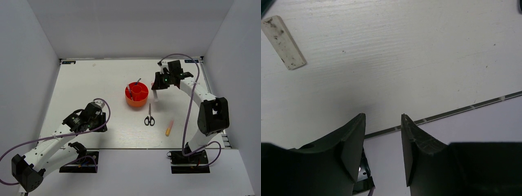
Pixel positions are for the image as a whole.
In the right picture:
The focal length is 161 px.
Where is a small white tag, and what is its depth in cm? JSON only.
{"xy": [283, 41], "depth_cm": 17.2}
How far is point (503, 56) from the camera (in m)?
0.263
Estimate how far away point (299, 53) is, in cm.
18.4
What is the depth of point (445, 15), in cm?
21.3
